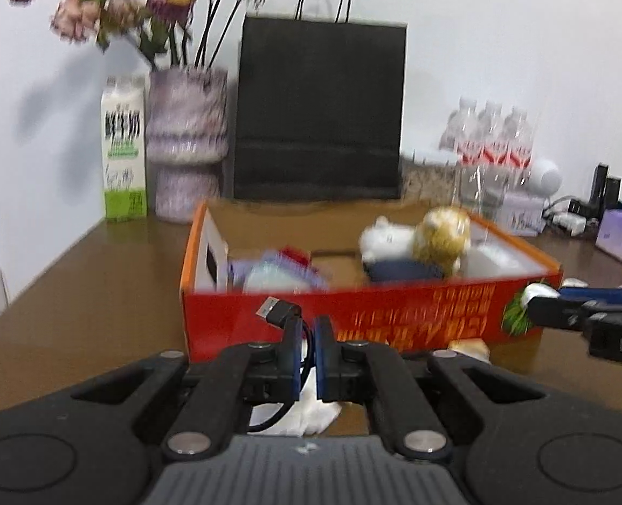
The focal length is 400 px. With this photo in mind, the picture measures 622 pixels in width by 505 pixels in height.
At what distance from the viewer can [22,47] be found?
0.580 metres

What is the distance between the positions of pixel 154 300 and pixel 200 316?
0.146m

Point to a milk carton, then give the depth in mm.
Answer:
(124, 151), 592 mm

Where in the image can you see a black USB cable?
(282,313)

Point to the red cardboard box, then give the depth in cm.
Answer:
(366, 313), 29.1 cm

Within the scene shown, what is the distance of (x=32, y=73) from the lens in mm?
605

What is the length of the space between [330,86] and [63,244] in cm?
62.9

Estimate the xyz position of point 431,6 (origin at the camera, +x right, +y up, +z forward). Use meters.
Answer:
(0.231, 0.463, 0.635)

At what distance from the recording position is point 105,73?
63.0 centimetres

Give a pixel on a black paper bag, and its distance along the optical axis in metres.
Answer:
(320, 108), 0.589 metres

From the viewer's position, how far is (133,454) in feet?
0.179

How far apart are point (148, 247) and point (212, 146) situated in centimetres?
18.7

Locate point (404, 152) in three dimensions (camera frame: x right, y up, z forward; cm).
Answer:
(15.2, 16.0, 62.5)

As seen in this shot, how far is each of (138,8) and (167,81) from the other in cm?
13.3

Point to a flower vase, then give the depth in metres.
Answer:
(188,146), 0.574 metres

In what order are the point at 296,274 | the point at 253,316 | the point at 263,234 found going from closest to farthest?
the point at 253,316, the point at 296,274, the point at 263,234

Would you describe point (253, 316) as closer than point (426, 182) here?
Yes

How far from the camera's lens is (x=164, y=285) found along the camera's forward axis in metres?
0.422

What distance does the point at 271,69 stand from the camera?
1.844 feet

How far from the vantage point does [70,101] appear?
2.096ft

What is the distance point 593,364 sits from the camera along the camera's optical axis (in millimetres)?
301

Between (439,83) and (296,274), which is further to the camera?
(439,83)
